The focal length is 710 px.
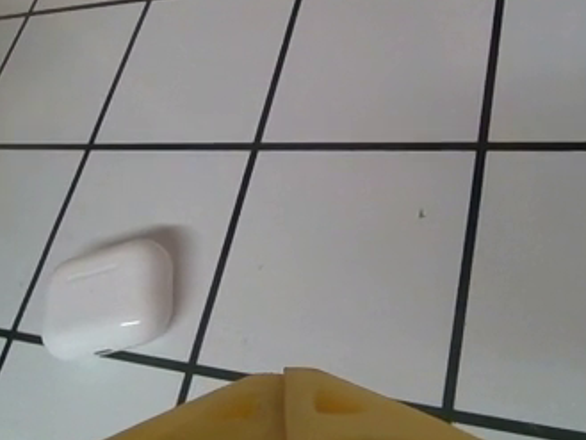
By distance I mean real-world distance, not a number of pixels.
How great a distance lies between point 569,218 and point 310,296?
97 mm

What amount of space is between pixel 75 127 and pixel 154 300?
134 mm

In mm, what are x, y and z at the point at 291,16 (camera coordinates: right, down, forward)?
(-1, -101, 342)

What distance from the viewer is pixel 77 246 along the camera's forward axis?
33.1cm

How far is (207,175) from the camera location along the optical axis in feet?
1.045

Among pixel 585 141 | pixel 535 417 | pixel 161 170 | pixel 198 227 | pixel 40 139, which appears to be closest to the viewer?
pixel 535 417

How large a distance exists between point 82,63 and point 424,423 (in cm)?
36.2

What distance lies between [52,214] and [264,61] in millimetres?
130

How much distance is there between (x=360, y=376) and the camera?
9.85 inches

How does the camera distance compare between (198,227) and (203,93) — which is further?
(203,93)

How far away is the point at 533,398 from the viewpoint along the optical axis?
225 mm

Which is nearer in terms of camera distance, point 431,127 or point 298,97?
point 431,127

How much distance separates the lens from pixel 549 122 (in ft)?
0.862

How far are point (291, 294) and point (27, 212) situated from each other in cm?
16.1

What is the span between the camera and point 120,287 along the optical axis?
0.937ft

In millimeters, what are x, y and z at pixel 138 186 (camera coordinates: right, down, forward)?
(-74, -16, 333)

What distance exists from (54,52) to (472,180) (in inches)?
10.61

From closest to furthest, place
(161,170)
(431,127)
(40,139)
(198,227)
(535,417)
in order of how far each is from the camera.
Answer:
(535,417), (431,127), (198,227), (161,170), (40,139)

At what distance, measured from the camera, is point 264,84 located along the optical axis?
1.080 ft

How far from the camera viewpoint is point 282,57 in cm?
33.3

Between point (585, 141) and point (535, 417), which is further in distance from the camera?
point (585, 141)

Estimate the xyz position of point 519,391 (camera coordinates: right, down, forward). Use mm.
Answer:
(71, 53, 228)

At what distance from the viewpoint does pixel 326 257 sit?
0.276 m
